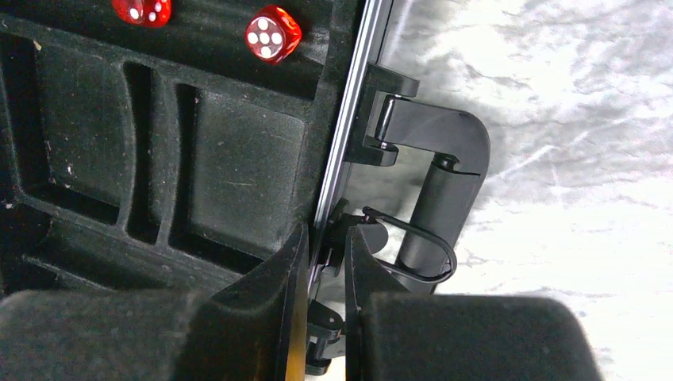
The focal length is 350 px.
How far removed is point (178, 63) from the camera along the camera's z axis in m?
0.159

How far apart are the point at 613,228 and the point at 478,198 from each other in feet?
0.208

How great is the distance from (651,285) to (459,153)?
0.122 metres

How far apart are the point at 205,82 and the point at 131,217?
3.96 inches

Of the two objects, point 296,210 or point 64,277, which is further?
point 64,277

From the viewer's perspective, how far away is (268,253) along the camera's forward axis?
198 mm

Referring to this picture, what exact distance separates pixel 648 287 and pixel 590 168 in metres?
0.070

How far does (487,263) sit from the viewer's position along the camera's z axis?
0.182 m

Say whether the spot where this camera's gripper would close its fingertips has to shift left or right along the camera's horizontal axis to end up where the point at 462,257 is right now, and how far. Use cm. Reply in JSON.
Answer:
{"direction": "right", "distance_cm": 7.0}

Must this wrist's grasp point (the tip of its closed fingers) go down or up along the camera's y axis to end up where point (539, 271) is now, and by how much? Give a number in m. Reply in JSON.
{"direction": "down", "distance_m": 0.024}

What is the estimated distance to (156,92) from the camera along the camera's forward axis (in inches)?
7.15

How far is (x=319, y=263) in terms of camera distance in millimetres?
144

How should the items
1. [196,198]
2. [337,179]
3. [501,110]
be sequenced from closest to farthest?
[337,179]
[501,110]
[196,198]

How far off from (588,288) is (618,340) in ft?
0.121

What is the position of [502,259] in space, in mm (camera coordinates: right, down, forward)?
(84, 37, 179)

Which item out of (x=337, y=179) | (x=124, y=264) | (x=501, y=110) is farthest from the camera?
(x=124, y=264)

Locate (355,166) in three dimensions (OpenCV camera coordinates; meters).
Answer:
(0.006, -0.012, 0.179)

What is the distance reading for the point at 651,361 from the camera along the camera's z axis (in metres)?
0.180

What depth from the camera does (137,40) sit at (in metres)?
0.171

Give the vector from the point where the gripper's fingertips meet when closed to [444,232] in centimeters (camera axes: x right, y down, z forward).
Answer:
(5.3, 0.1, 1.0)

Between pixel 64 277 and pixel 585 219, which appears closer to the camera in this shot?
pixel 585 219

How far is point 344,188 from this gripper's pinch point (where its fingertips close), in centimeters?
2.3

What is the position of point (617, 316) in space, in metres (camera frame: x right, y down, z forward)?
(0.142, 0.066, 0.176)

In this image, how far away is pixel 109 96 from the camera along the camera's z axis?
19.1 centimetres

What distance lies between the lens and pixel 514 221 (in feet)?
0.562

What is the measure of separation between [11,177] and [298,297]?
22.3 centimetres
